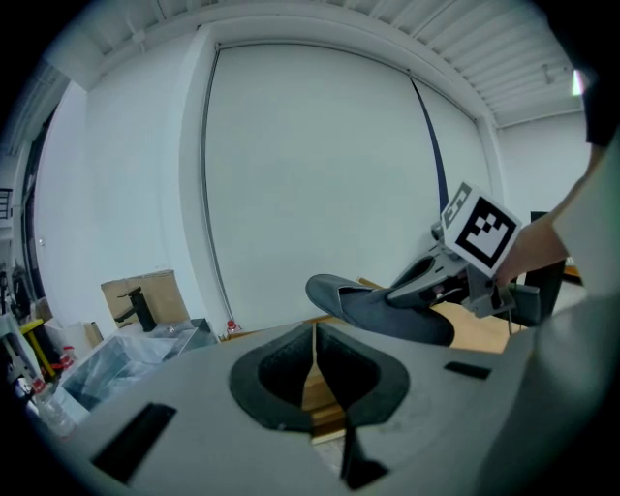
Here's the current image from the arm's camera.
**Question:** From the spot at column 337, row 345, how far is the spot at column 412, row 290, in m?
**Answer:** approx. 0.146 m

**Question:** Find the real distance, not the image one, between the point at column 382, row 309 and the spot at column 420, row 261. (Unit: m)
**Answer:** approx. 0.096 m

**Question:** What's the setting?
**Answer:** An indoor room with white walls

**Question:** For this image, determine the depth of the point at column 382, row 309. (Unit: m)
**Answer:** approx. 0.197 m

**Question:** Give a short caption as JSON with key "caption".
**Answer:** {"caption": "A hand-held gripper with a black-and-white marker holding a dark shoe-like item in a white room"}

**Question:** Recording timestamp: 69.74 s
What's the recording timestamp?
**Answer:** 69.74 s

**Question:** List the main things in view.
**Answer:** Grippers, marker cube, dark shoe-like item, clear bin, bottles, cardboard, person's arm

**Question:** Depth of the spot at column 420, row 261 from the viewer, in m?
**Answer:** approx. 0.194 m

